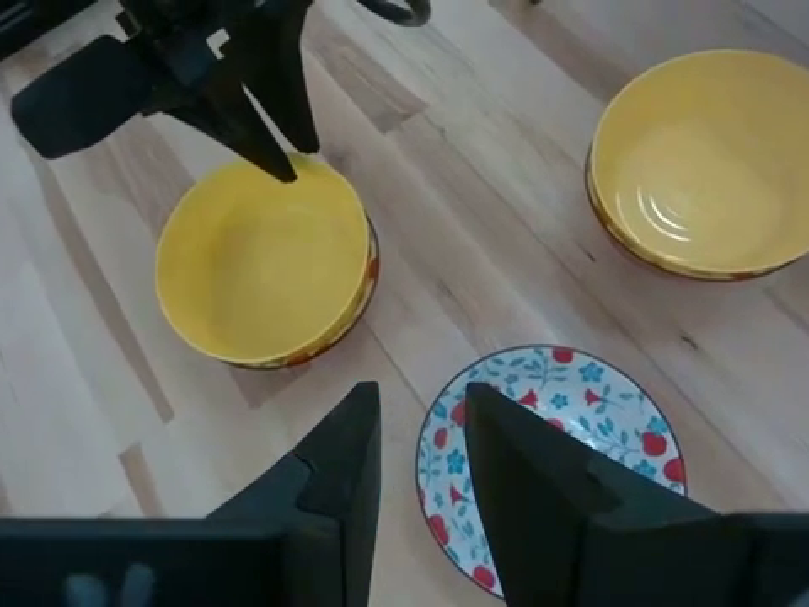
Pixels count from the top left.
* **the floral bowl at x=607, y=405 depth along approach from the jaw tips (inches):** 5.7
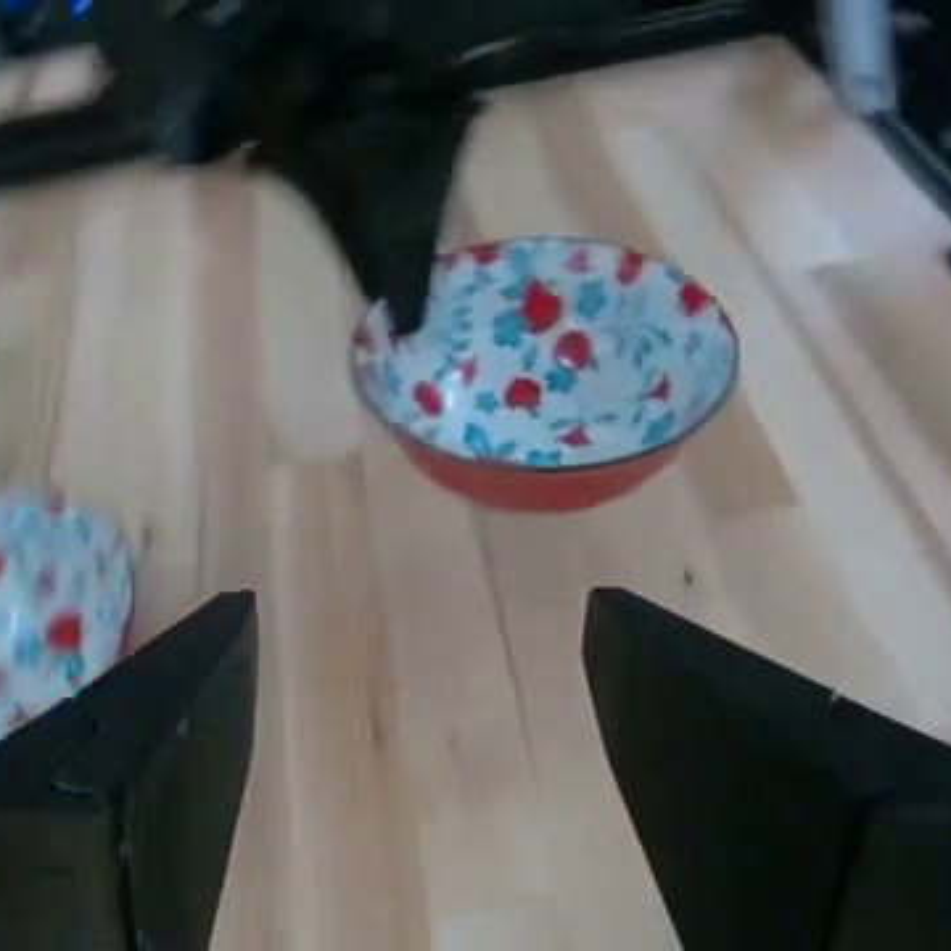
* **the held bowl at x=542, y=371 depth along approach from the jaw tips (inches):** 8.4
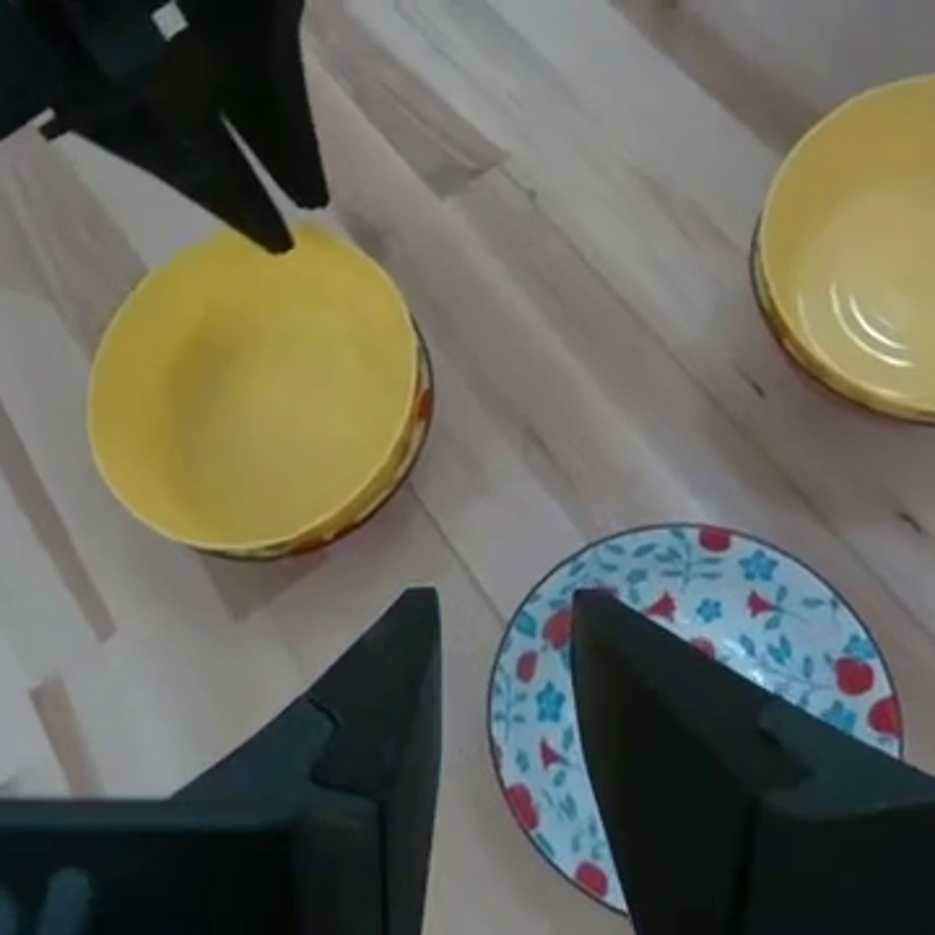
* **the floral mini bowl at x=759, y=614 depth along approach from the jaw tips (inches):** 6.0
